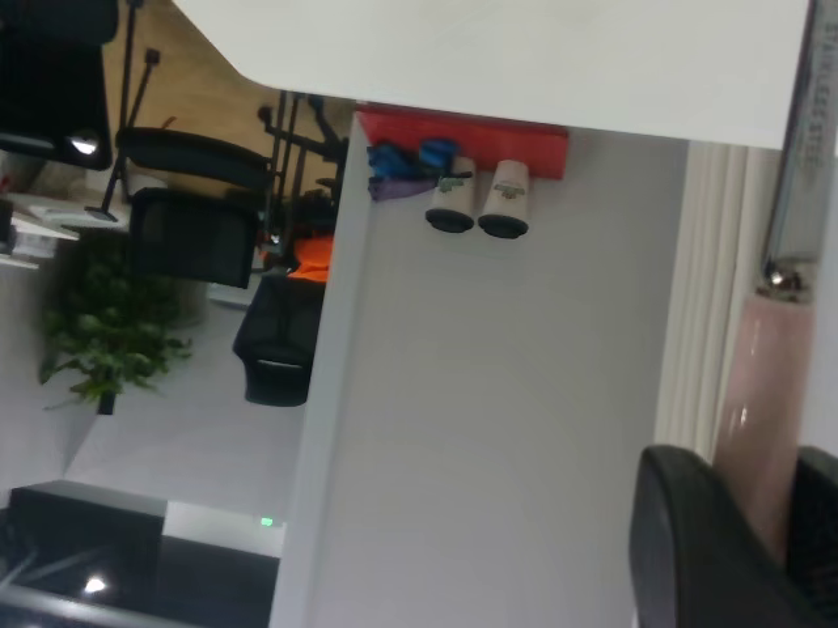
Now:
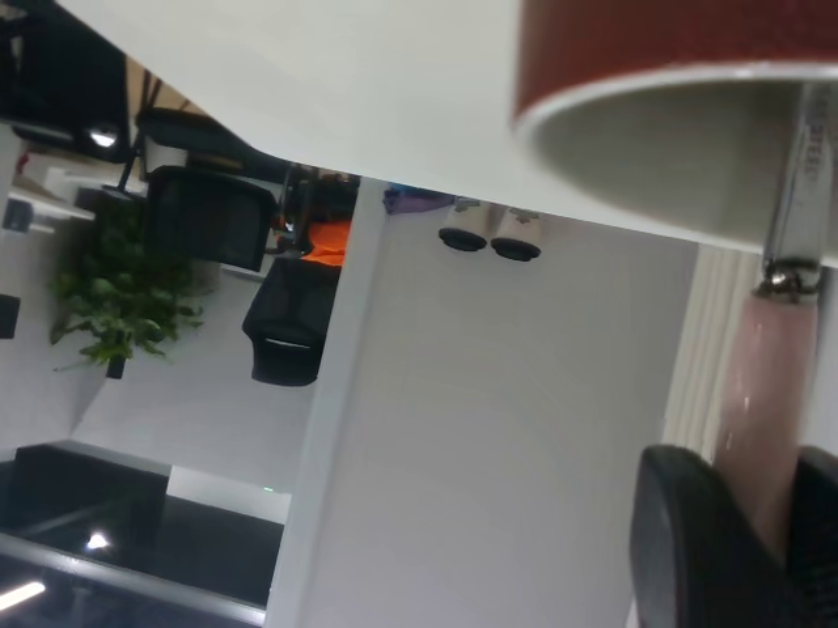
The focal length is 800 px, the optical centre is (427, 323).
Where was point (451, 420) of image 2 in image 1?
[448, 403]
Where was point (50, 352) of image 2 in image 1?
[40, 391]
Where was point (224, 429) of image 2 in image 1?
[219, 460]
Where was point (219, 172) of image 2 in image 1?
[202, 192]
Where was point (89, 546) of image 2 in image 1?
[87, 590]
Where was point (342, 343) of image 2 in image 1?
[334, 334]
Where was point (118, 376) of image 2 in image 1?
[109, 412]
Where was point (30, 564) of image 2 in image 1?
[29, 611]
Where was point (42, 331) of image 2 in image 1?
[31, 371]
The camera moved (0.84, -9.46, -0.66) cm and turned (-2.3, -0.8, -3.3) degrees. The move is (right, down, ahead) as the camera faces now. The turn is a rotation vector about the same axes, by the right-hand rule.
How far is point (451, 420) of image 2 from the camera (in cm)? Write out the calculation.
Match in image 1: (448, 403)
Lens distortion: small
Without the rotation = (448, 403) rotated by (2.3, 0.8, 3.3) degrees = (455, 372)
Disparity in y = 372 - 420 = -48 px
Pixels from centre = 372 - 323 = 49 px
Depth = (focal length × move down - pixels from centre × move ahead) / disparity = (800 × (-9.46) - 49 × (-0.66)) / (-48) = (-7568 - (-32.34)) / (-48) = -7535.66 / (-48) = 157.0 cm
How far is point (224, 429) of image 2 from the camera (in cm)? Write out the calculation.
Match in image 1: (219, 460)
Lens distortion: small
Without the rotation = (219, 460) rotated by (2.3, 0.8, 3.3) degrees = (225, 415)
Disparity in y = 415 - 429 = -14 px
Pixels from centre = 415 - 323 = 92 px
Depth = (focal length × move down - pixels from centre × move ahead) / disparity = (800 × (-9.46) - 92 × (-0.66)) / (-14) = (-7568 - (-60.72)) / (-14) = -7507.28 / (-14) = 536.2 cm
